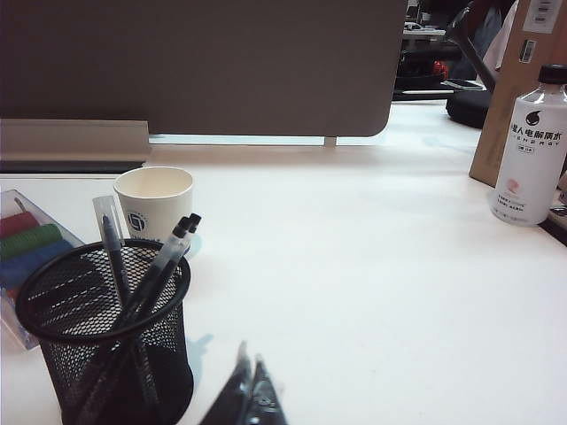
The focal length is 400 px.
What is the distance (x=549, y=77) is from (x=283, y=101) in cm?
38.8

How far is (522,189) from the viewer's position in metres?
0.493

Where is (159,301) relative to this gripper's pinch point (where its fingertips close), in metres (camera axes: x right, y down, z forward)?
(-0.073, 0.020, 0.160)

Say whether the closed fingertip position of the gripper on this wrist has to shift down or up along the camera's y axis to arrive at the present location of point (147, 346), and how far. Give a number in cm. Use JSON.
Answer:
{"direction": "down", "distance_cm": 3.5}

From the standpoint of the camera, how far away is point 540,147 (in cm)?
46.3

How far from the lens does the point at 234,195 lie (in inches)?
21.88

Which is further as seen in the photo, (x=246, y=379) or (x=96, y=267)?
(x=96, y=267)

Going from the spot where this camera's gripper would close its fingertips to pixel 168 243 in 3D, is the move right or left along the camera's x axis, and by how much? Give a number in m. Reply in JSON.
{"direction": "left", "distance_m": 0.061}

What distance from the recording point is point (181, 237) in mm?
235

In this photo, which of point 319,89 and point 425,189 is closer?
point 425,189

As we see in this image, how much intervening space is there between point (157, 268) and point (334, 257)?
0.770 feet

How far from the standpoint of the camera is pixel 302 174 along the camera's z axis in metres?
0.631

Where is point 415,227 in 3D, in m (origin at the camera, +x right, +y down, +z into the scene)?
(0.156, 0.021, 0.497)

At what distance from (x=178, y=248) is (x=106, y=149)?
506 mm

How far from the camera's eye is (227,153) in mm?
701

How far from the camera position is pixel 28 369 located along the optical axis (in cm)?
28.9

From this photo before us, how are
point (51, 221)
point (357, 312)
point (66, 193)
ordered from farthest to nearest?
point (66, 193), point (51, 221), point (357, 312)

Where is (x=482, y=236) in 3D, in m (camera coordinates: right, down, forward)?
(0.233, 0.031, 0.486)

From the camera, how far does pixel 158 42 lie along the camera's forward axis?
62.7cm

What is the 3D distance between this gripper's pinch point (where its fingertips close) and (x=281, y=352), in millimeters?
230

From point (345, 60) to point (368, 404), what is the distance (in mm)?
550

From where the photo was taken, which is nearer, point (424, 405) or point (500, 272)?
point (424, 405)

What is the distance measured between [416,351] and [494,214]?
0.296 meters

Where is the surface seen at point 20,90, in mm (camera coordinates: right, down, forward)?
(-426, -192, 642)

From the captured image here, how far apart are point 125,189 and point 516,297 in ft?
1.266

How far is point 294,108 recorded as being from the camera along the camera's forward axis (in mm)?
703

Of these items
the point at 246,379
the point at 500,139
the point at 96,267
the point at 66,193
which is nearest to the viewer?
the point at 246,379
